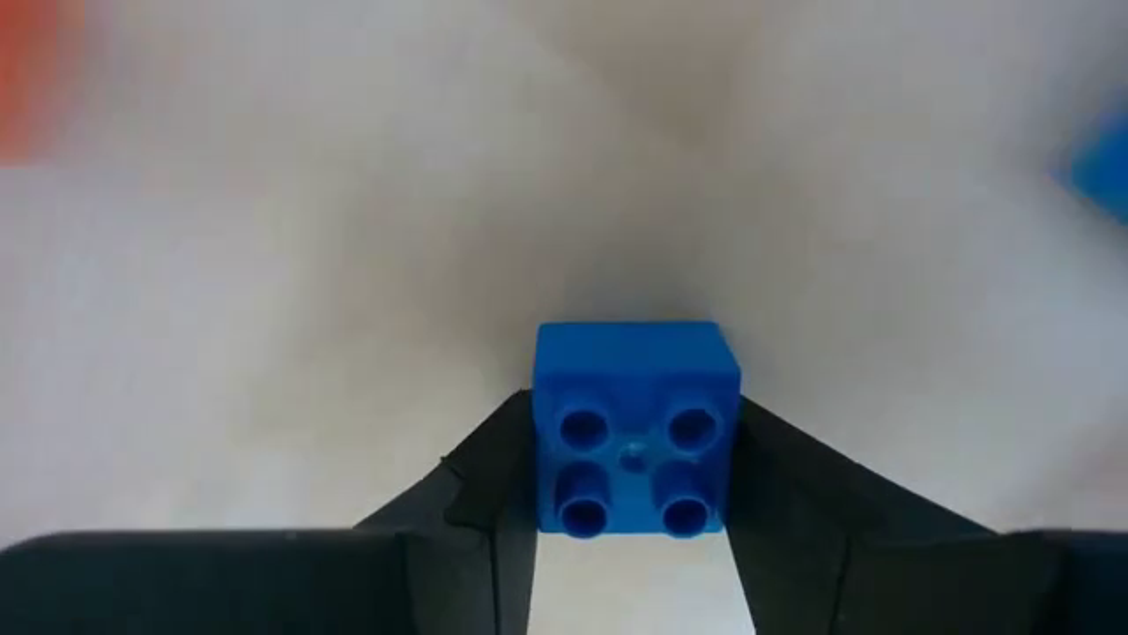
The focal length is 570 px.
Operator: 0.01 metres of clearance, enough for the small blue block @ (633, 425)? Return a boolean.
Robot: False
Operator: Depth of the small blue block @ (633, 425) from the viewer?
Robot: From the viewpoint of this photo, the small blue block @ (633, 425) is 0.088 metres away.
